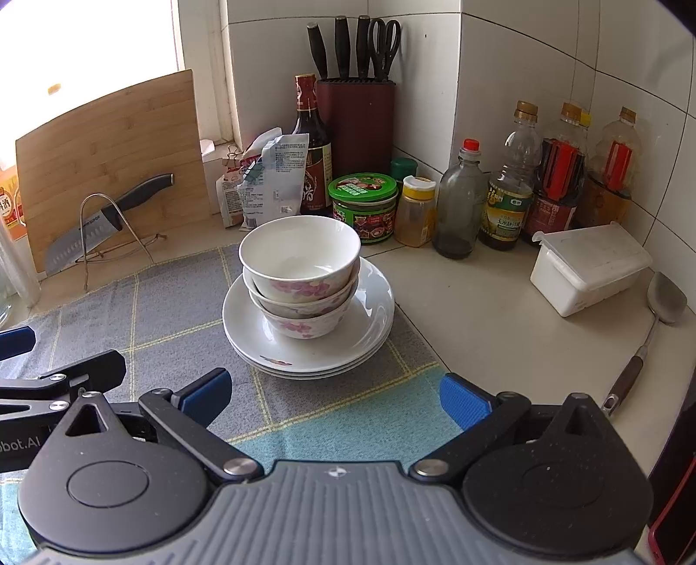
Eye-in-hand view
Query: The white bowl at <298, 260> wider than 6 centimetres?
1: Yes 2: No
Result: 1
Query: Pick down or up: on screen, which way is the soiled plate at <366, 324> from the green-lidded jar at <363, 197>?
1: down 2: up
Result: 1
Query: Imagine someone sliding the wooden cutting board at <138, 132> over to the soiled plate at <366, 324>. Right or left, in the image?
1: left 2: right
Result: 2
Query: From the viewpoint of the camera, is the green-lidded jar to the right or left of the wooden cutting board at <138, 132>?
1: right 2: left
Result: 1
